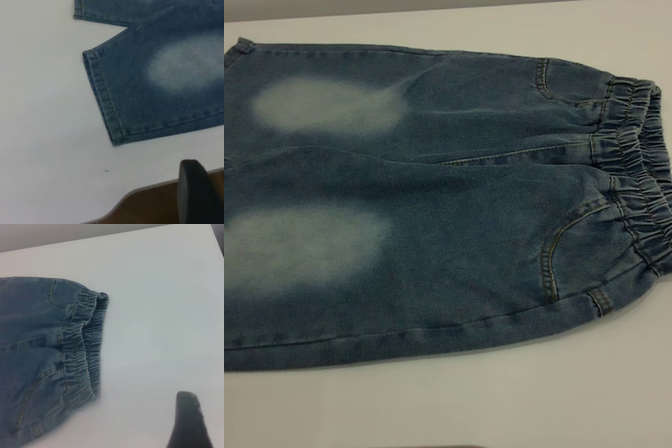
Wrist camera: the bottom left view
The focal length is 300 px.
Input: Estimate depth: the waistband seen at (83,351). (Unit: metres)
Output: 0.522m.
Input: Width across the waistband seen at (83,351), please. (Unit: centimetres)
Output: 7.1cm.
